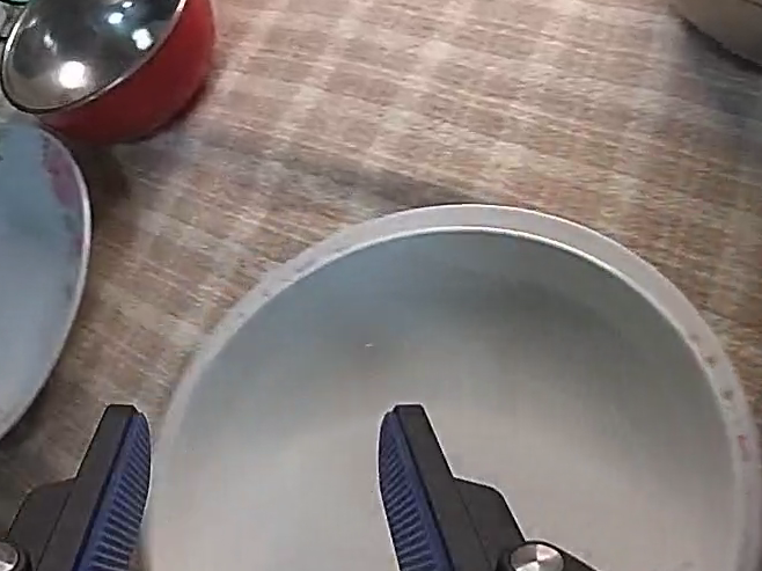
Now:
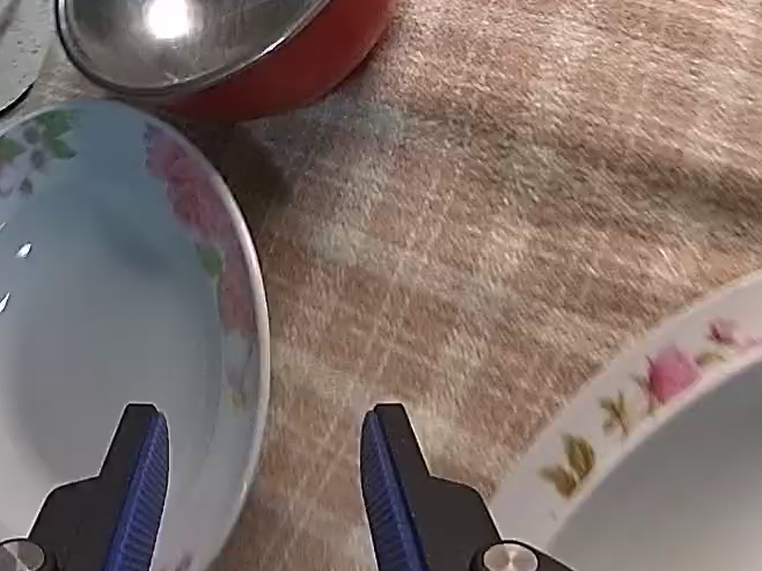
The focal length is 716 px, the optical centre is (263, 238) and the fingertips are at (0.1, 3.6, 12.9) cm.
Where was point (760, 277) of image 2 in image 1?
[370, 220]
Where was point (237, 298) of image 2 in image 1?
[77, 238]
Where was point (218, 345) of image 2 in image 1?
[66, 280]
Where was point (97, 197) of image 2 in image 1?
[11, 186]
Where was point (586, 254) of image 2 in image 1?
[294, 227]
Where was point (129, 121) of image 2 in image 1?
[35, 136]
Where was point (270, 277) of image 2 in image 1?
[105, 240]
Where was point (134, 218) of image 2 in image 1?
[30, 198]
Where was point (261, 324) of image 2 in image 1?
[82, 260]
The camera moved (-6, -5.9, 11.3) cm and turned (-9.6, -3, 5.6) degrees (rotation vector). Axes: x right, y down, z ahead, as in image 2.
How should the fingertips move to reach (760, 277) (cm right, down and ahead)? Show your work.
In image 1: (370, 220)
Lens distortion: too large to triangulate
Estimated depth ≈ 12.9 cm
Right of the camera ≈ 10.9 cm
Down from the camera ≈ 0.8 cm
Offset = (right, down, depth) − fingertips = (10.9, 0.8, 12.9) − (0.1, 3.6, 12.9) = (10.8, -2.8, 0.0) cm
Would closing now pinch that exact spot? no
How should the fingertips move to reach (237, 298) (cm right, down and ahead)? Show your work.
In image 1: (77, 238)
Lens distortion: small
With the camera's turn undone = (77, 238) rotated by (9.6, 3, -5.6) degrees = (110, 134)
Shift in y = 134 − 298 = -164 px
Pixels from centre = 134 − 238 = -104 px
Depth = (focal length × move down − pixels from centre × move ahead) ÷ shift = (716 × (-5.9) − (-104) × 11.3) ÷ (-164) = (-4224.4 − (-1175.2)) ÷ (-164) = -3049.2 ÷ (-164) = 18.6 cm
Right of the camera = (x − centre x) × depth ÷ focal length = (237 − 263) × 18.6 ÷ 716 = -0.7 cm
Down from the camera = (y − centre y) × depth ÷ focal length = (298 − 238) × 18.6 ÷ 716 = 1.6 cm
Offset = (right, down, depth) − fingertips = (-0.7, 1.6, 18.6) − (0.1, 3.6, 12.9) = (-0.8, -2.0, 5.7) cm
Would closing now pinch that exact spot? no
